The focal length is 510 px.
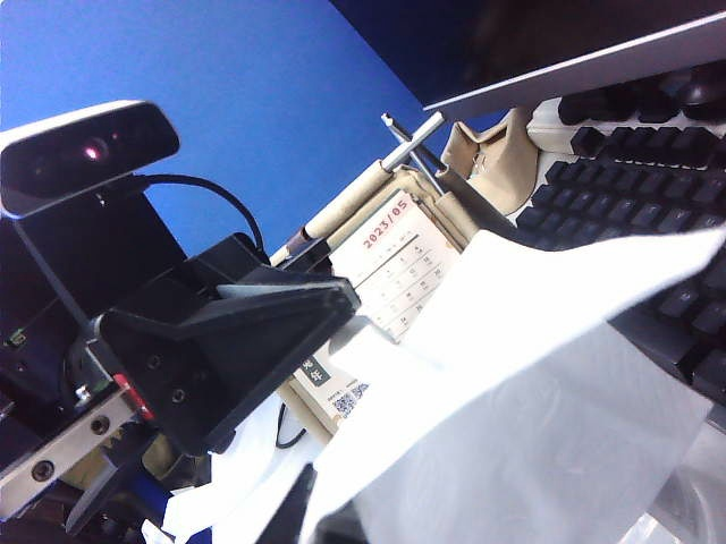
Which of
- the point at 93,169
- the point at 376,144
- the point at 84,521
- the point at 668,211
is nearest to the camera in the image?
the point at 93,169

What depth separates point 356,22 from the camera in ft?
1.01

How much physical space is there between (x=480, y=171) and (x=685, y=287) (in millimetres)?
339

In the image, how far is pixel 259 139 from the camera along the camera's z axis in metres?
0.54

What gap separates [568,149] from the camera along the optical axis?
43.2 cm

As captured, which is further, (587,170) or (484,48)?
(587,170)

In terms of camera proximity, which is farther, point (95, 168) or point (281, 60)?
point (281, 60)

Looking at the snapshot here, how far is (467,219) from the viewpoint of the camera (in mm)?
311

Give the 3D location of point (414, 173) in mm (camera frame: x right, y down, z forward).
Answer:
(28, -60, 320)

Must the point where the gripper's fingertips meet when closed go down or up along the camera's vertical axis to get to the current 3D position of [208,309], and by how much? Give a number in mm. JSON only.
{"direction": "up", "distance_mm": 23}

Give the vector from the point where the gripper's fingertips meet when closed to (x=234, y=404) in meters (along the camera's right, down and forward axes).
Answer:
(-0.039, 0.010, 0.087)

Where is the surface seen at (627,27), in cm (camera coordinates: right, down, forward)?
(9.1, -8.6, 18.3)

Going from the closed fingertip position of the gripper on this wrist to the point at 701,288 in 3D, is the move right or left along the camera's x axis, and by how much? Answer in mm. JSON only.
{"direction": "right", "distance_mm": 156}

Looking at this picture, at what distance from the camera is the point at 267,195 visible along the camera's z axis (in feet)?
1.83

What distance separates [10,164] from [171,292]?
65 millimetres

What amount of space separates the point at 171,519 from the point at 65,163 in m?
0.45

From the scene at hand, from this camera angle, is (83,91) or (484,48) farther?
(83,91)

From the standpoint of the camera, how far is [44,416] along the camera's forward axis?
250mm

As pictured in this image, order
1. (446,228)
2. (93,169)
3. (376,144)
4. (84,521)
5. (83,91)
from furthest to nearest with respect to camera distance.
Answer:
(84,521), (376,144), (83,91), (446,228), (93,169)

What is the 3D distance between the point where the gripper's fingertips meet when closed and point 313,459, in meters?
0.38

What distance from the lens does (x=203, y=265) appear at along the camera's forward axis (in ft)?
0.68

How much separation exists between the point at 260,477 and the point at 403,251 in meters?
0.30

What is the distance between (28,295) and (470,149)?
0.46 metres

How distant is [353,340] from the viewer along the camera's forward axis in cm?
16.0

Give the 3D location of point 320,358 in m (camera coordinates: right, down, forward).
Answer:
(-0.035, 0.064, 0.372)

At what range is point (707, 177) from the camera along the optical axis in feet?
0.87

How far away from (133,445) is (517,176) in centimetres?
38.5
